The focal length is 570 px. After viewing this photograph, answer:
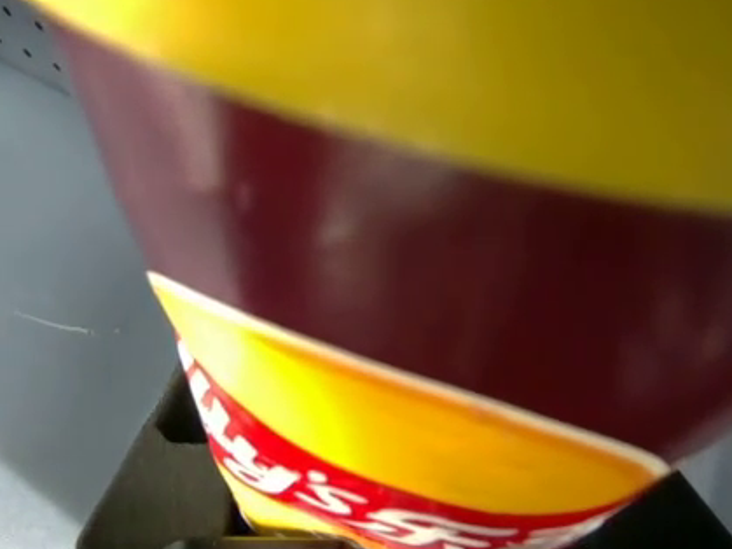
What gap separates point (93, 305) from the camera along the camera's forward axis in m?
0.25

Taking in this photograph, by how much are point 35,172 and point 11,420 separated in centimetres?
14.1

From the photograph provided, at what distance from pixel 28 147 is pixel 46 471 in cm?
18.6

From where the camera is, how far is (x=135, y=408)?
0.22 meters

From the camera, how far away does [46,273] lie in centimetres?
25.3

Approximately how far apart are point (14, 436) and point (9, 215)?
0.12m

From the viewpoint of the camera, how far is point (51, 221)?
0.27 meters

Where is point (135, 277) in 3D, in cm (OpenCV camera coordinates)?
(-11.1, 0.1, 26.4)

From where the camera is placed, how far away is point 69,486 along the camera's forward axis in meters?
0.20

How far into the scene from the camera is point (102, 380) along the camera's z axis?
0.734ft

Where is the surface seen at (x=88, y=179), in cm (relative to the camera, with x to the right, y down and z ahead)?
(-14.7, -5.0, 29.2)

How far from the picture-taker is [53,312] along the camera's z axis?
241 millimetres

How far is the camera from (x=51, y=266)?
25.6cm

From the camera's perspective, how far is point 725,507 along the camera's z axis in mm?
242

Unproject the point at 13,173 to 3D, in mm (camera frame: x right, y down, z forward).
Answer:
(-186, -53, 287)
